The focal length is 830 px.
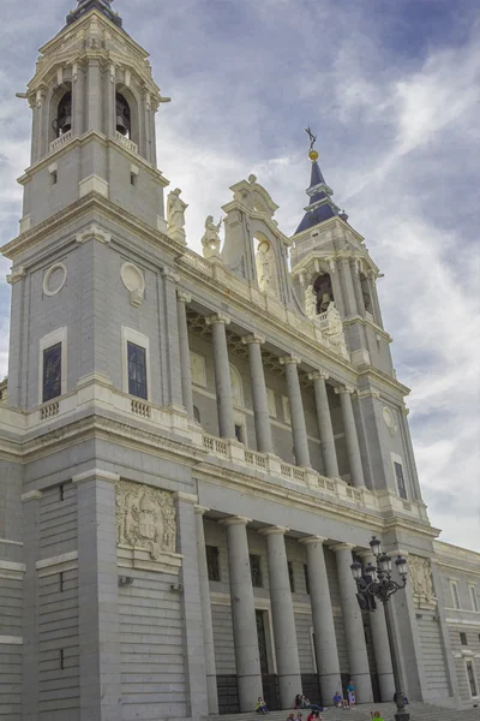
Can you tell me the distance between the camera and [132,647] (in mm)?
23109

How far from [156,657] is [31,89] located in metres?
22.3

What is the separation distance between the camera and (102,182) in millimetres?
29047

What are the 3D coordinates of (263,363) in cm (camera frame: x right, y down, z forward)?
(112, 14, 3956)

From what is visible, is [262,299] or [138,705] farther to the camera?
[262,299]

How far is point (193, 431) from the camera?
29.0m

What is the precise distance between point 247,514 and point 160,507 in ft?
18.7

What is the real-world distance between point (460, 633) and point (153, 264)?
31.7m

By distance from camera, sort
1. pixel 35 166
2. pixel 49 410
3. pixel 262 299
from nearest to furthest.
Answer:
pixel 49 410, pixel 35 166, pixel 262 299

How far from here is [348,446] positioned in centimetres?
4147

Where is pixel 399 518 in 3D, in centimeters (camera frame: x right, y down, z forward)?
(779, 773, 4047)

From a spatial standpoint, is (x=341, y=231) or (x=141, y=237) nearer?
(x=141, y=237)

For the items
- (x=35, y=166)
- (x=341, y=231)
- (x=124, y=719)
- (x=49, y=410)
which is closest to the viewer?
(x=124, y=719)

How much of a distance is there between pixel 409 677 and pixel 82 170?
86.9 ft

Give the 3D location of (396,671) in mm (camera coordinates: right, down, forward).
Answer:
(4705, 9319, 24828)

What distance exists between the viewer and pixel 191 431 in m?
28.7

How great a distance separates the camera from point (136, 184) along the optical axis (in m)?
31.1

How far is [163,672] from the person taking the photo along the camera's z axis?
23859 millimetres

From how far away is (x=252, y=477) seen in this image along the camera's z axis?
102 feet

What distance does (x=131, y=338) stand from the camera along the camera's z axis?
27.7 m

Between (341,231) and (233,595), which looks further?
(341,231)

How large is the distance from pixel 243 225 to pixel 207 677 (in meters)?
20.4

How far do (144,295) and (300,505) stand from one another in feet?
37.2
